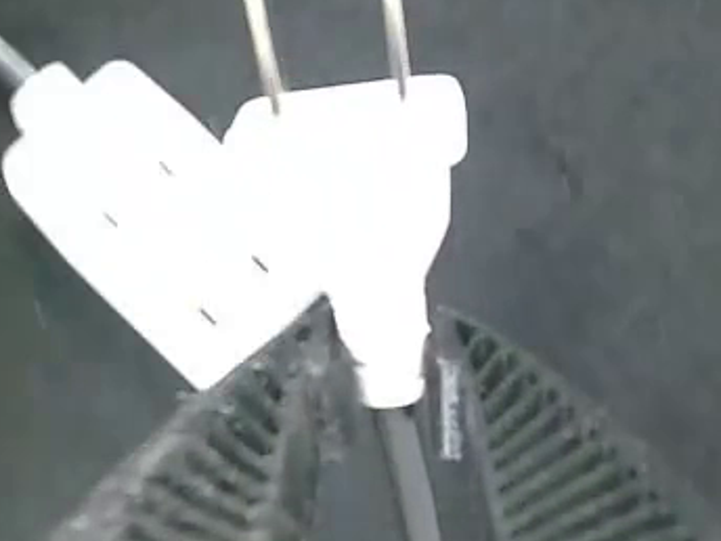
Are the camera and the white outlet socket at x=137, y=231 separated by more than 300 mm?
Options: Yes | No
No

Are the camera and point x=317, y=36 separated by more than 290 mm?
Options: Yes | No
No

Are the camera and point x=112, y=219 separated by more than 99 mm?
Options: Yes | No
Yes

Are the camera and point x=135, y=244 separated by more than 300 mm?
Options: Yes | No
No

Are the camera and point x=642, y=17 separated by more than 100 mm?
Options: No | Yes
Yes

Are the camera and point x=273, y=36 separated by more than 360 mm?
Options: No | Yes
No

